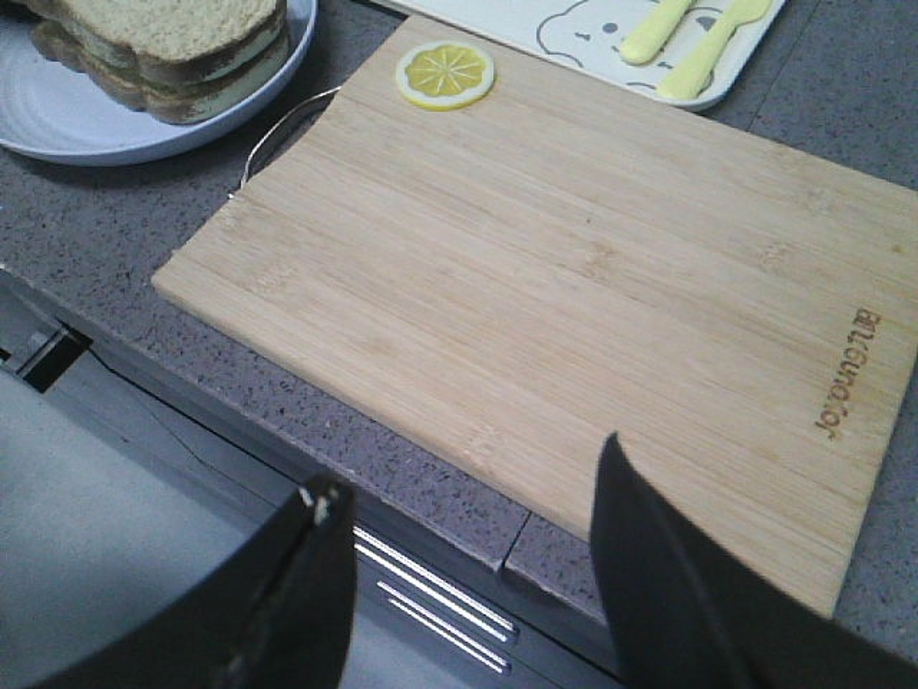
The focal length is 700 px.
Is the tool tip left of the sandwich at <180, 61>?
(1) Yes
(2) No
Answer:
2
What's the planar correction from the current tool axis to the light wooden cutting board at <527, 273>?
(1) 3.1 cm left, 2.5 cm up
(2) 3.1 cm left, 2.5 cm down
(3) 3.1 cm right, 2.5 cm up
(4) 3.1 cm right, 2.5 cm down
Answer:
4
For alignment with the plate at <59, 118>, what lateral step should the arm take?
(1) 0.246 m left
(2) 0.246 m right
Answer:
1
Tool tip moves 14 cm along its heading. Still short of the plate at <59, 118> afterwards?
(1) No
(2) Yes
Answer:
2
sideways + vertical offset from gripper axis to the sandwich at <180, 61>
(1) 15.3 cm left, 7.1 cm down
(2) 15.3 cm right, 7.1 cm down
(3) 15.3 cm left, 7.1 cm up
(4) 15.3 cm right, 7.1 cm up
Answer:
3
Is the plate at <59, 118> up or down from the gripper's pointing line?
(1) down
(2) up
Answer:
2
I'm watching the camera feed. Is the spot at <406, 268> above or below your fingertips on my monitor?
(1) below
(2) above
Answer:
2
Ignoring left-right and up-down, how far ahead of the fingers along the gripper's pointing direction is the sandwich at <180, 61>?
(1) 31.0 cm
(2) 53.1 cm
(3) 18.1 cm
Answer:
1
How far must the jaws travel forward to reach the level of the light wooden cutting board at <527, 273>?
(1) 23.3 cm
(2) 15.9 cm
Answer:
1
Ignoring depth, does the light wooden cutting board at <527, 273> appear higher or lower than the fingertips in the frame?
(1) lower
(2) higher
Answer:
2
